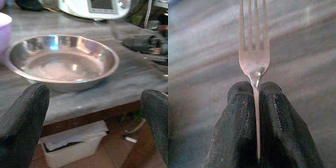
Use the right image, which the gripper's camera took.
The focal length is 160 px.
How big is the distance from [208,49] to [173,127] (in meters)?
0.100

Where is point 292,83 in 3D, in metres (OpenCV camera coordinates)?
(0.028, -0.001, 0.113)

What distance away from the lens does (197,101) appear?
0.467ft

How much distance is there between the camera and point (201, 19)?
0.270m

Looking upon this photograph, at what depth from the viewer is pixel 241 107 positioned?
2.70 inches

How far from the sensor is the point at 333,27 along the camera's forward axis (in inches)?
5.10

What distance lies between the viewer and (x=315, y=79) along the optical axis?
0.109 metres

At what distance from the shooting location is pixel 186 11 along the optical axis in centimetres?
34.2

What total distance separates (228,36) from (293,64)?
101 millimetres

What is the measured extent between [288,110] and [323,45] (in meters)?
0.077

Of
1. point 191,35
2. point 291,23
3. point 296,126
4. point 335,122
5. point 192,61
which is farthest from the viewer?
point 191,35

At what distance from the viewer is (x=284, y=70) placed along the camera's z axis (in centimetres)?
12.2

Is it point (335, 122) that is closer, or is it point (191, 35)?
point (335, 122)

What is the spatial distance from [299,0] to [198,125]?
0.536 ft

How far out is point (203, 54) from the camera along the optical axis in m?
0.191

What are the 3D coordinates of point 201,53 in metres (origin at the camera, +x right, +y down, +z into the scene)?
(-0.062, -0.037, 0.194)

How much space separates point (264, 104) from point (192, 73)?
12.2cm

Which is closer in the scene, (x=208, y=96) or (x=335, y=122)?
(x=335, y=122)

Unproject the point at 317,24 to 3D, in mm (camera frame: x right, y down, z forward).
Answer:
(57, -51, 140)

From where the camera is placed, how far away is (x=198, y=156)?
10.7 centimetres

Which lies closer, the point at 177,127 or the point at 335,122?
the point at 335,122

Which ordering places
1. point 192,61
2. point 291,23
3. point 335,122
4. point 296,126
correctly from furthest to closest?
point 192,61 → point 291,23 → point 335,122 → point 296,126
